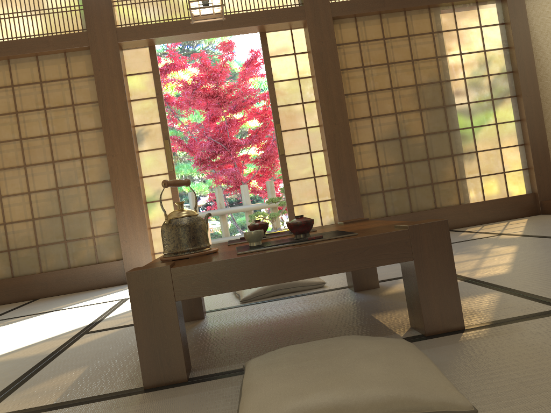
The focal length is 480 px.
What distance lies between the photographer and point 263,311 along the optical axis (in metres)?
2.24

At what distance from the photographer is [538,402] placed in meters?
0.96

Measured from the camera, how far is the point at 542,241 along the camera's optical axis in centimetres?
303

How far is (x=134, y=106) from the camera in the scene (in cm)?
462

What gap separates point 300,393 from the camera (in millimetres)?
1001

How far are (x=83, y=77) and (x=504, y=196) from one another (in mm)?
4278

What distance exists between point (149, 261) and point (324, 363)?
11.5 feet

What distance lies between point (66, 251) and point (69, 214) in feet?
1.13

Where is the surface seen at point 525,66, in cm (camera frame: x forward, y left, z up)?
(478, -250, 140)

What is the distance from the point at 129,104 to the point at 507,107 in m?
3.76

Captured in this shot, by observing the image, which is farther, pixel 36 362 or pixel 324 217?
pixel 324 217

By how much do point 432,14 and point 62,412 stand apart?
4.81 m

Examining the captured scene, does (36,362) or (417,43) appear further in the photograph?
(417,43)

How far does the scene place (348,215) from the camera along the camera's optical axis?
459 cm

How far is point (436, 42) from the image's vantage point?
4.80 metres

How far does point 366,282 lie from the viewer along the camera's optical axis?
236cm

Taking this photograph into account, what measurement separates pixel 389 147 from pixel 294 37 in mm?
1446

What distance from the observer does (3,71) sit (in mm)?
4412

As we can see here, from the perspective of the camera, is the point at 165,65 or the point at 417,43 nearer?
the point at 417,43

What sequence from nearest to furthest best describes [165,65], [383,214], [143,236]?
[143,236] → [383,214] → [165,65]

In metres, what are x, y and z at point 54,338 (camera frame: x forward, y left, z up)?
(2.38, 1.11, -0.66)

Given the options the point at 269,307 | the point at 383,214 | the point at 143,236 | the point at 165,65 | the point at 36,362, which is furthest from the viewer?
the point at 165,65

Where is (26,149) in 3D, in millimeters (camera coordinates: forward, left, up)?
(4417, 2309, 530)
